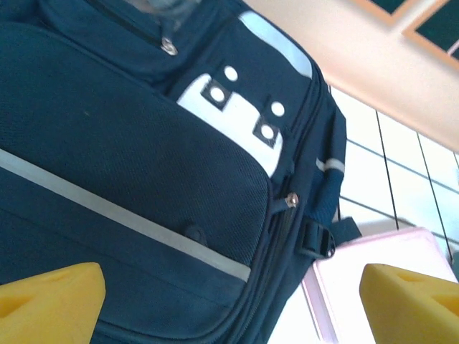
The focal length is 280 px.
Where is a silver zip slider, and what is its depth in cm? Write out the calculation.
Pixel: (168, 46)
Edge pixels: (161, 40), (177, 53)
Size in the image = √((177 - 161)² + (53 - 40)²) = 21 px
Real size ≈ 1.8 cm
Distance from the camera = focal length · real size / size in the image = 280 · 1.8 / 21 = 24.0 cm
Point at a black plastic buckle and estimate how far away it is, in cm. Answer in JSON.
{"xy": [316, 240], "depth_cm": 24.6}
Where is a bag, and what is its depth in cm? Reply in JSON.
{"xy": [171, 157], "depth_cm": 20.7}
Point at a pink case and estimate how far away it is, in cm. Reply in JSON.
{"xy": [332, 279], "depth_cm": 25.0}
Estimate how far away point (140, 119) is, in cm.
20.8
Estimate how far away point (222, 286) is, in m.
0.182
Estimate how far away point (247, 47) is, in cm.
30.3
